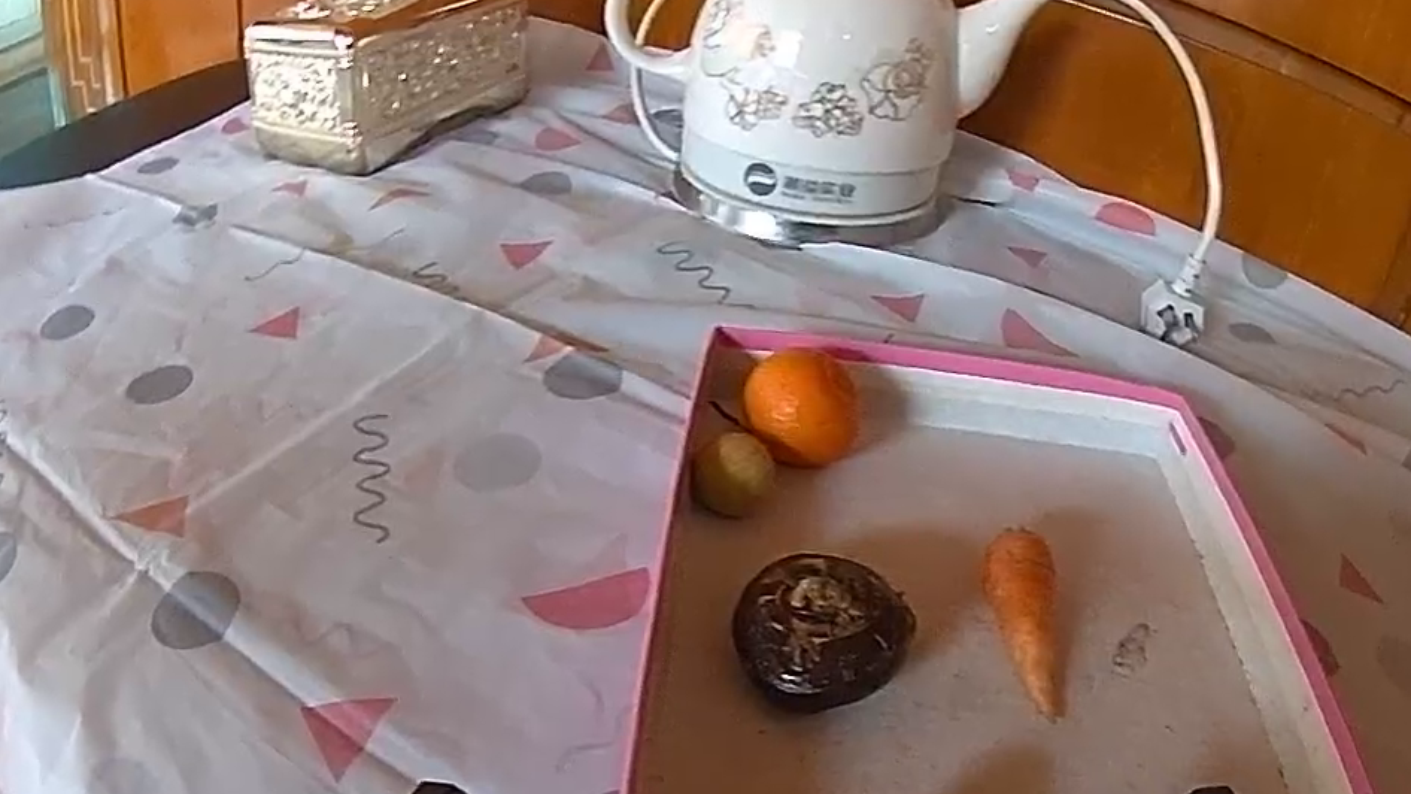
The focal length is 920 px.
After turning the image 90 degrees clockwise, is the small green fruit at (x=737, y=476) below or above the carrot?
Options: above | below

above

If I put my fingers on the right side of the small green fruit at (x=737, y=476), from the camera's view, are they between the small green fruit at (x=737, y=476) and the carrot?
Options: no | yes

yes

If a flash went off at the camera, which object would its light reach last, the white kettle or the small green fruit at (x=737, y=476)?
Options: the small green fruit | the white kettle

the white kettle

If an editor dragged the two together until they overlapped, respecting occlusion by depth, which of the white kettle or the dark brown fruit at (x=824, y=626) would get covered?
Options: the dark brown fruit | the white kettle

the white kettle

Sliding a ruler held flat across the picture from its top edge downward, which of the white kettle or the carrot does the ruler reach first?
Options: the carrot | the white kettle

the white kettle

